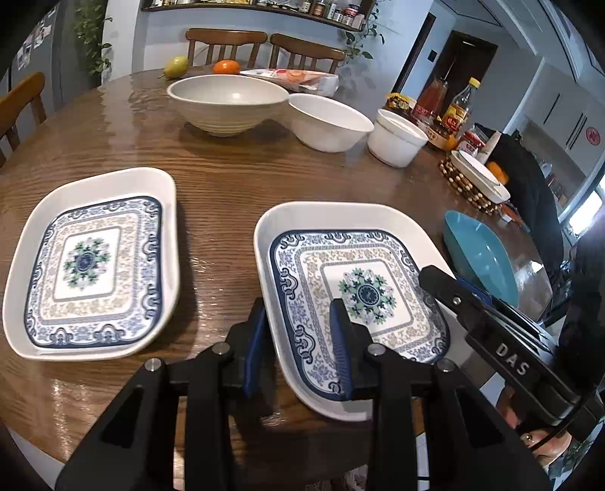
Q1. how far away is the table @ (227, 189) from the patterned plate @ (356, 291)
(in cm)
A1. 12.9 cm

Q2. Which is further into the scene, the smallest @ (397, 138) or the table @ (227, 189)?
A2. The smallest

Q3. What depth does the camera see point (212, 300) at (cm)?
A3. 12.3 cm

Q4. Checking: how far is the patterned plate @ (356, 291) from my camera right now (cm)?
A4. 15.1 cm

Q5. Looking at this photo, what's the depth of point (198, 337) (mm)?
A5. 108 mm

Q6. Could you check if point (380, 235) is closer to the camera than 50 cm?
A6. Yes

